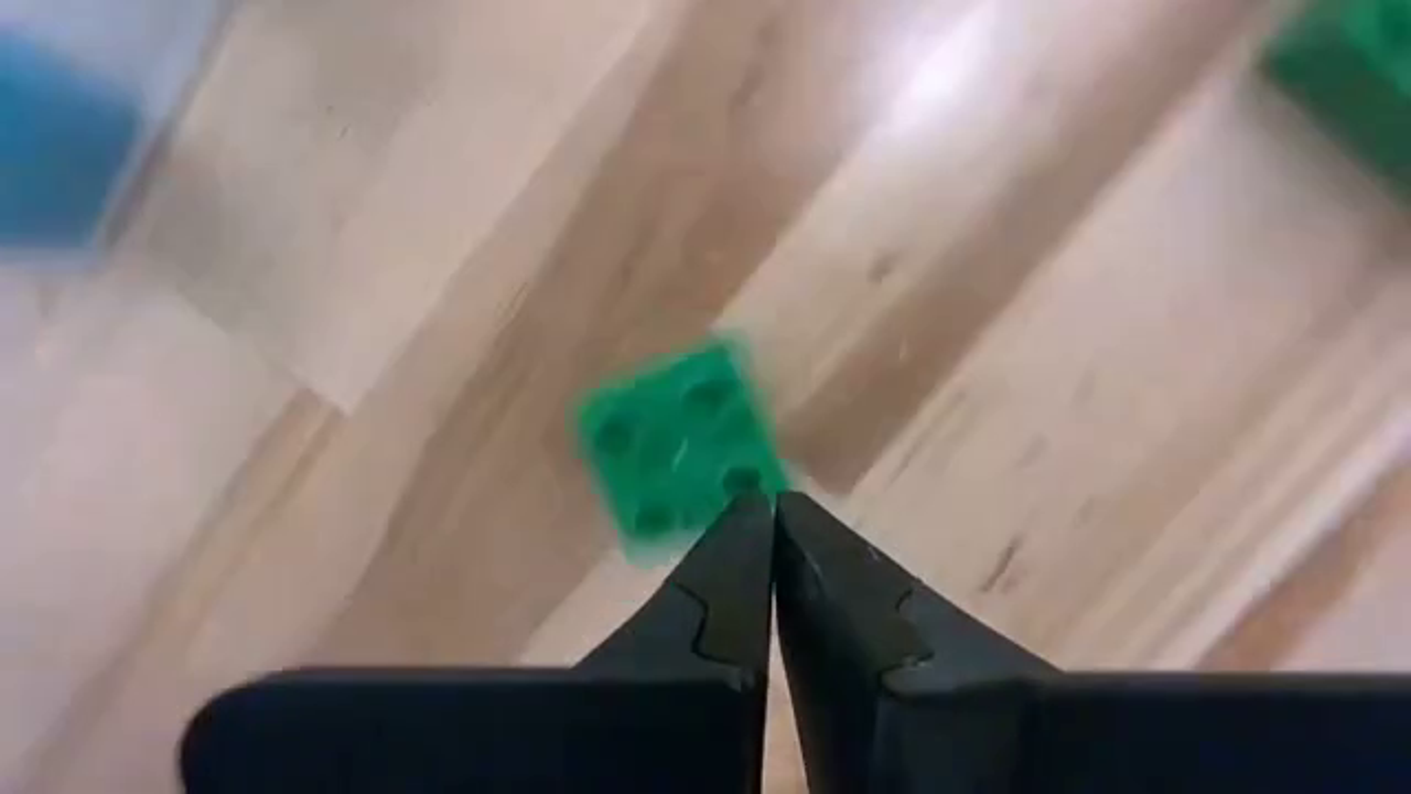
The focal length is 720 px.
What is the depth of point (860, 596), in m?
0.071
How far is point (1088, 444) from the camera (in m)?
0.148
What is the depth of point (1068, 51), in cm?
13.2
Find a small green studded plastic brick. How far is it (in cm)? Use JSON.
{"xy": [673, 428], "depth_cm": 12.8}
